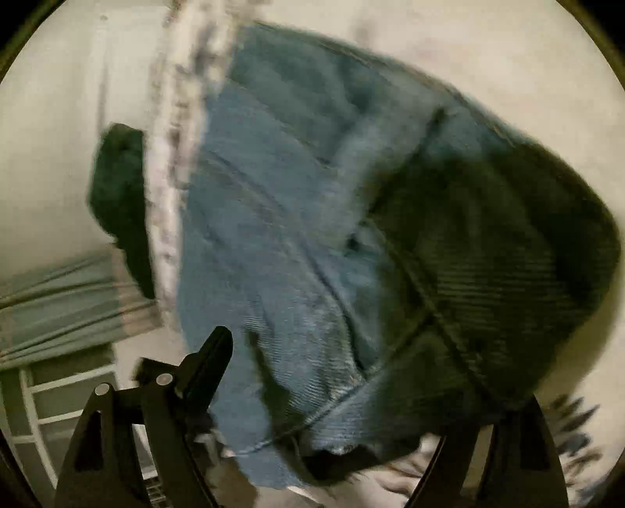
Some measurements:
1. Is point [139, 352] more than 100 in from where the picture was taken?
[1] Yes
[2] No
[2]
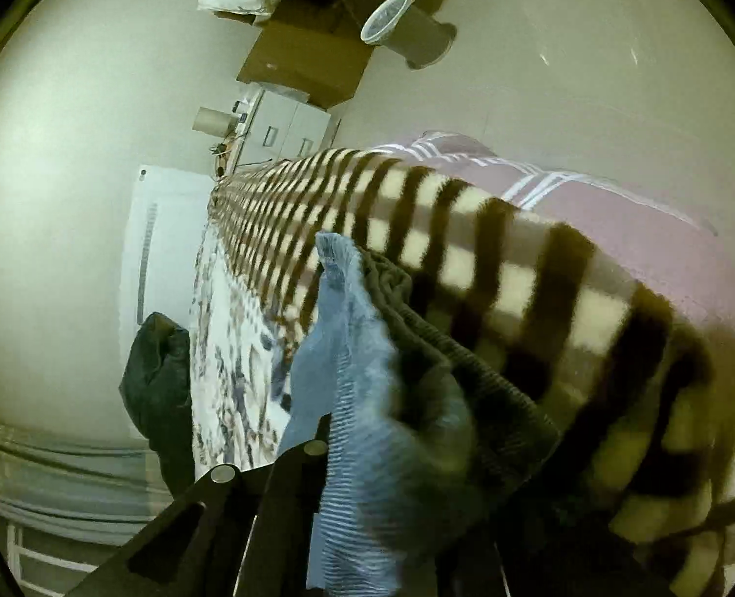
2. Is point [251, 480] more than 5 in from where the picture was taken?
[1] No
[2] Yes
[1]
